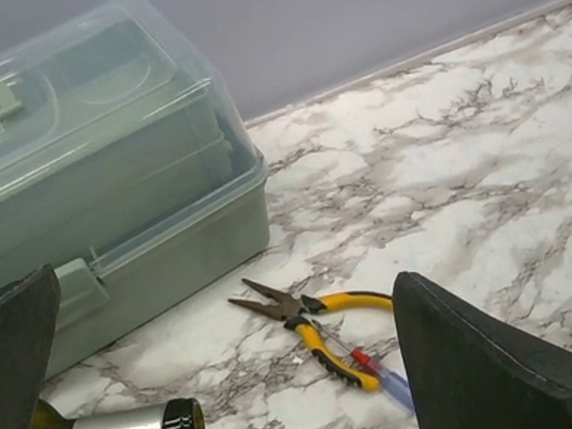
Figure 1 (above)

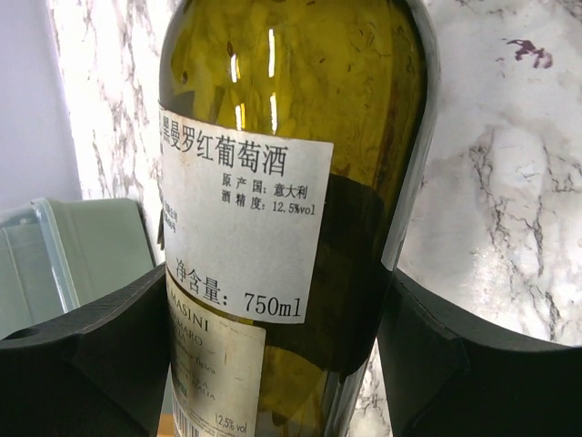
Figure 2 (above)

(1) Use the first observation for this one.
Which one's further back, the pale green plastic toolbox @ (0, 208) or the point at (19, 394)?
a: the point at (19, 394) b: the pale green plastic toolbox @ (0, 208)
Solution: b
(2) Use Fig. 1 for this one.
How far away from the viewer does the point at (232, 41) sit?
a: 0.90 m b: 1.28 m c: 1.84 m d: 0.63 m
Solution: d
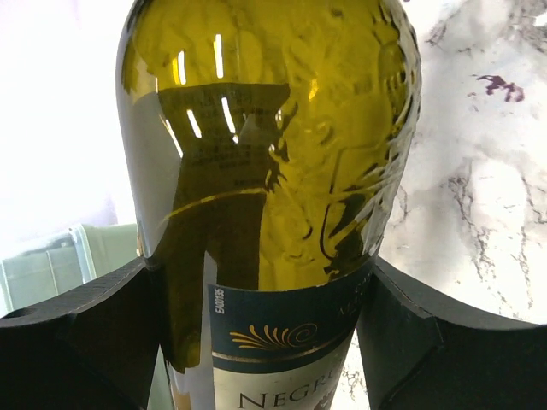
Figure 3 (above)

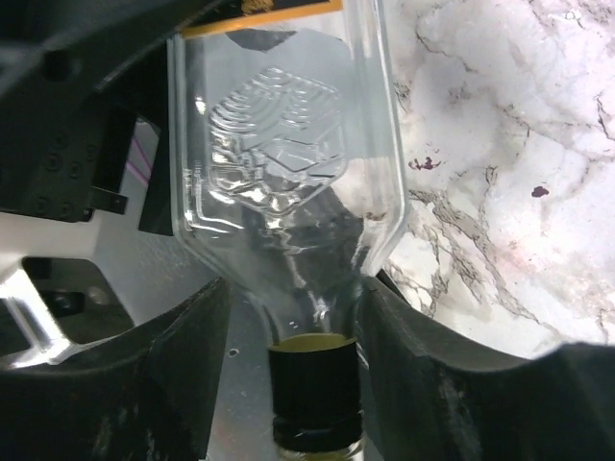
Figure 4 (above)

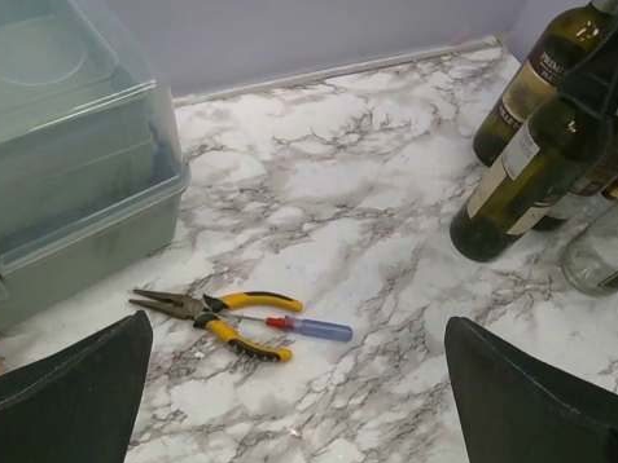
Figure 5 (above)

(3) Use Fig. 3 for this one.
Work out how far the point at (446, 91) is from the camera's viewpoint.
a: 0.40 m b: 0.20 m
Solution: b
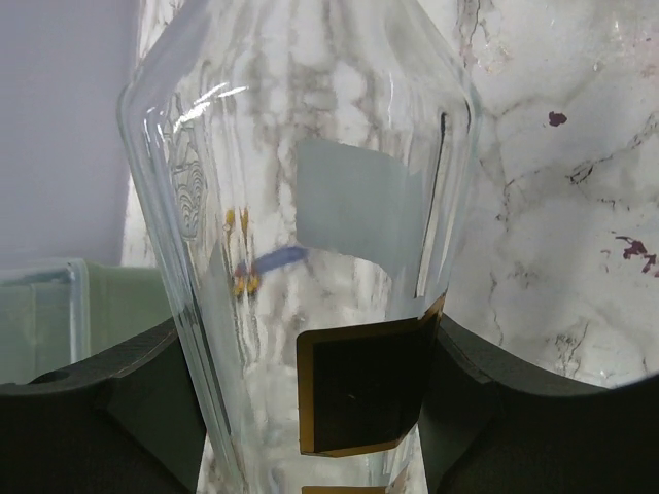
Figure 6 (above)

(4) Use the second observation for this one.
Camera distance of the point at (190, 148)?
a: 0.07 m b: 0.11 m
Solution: a
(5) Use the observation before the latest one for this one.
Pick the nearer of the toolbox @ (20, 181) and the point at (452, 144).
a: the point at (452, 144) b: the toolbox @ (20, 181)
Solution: b
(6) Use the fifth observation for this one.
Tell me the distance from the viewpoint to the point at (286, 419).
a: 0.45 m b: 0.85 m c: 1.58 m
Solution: a
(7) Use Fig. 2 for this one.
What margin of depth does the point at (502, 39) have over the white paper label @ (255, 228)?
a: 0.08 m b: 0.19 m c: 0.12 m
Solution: c
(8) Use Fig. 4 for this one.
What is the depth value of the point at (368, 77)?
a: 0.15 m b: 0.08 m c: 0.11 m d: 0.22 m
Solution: c
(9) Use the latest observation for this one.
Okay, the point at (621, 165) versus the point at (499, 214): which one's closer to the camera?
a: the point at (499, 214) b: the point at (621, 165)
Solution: b
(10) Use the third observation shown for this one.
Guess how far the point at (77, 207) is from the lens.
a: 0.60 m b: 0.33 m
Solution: a
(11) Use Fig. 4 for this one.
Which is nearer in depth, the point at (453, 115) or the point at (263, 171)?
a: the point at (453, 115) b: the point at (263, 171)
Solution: b
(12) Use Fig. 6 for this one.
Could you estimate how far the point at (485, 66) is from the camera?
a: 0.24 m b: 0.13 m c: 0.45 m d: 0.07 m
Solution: a
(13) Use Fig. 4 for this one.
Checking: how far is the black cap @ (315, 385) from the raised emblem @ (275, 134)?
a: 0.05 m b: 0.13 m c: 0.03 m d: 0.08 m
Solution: d
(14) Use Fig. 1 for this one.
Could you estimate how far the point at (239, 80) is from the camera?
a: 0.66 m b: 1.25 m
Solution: a
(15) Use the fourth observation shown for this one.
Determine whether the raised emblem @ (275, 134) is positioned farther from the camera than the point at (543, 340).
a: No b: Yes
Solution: a
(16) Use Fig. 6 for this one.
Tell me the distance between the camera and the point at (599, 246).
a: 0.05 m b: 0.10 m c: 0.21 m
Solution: c
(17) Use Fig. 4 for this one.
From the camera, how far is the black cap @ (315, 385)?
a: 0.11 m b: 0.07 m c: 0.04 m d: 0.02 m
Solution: a
